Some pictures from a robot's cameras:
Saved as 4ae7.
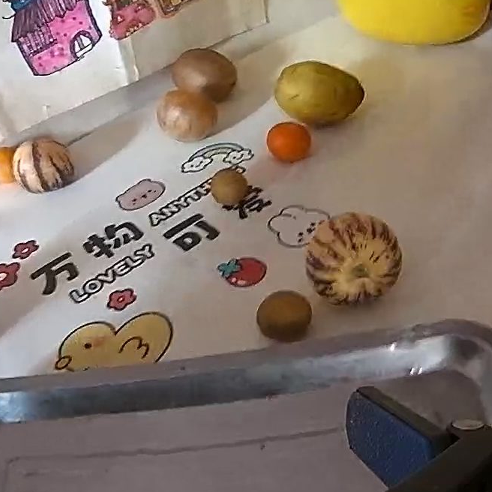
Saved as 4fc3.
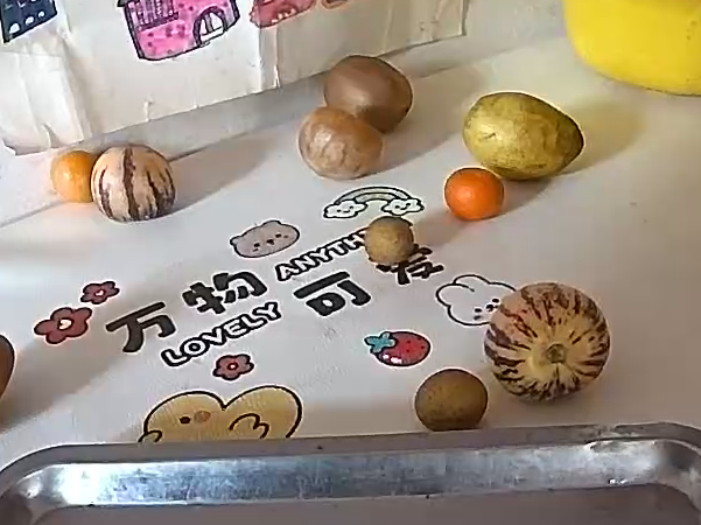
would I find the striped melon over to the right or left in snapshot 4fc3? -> right
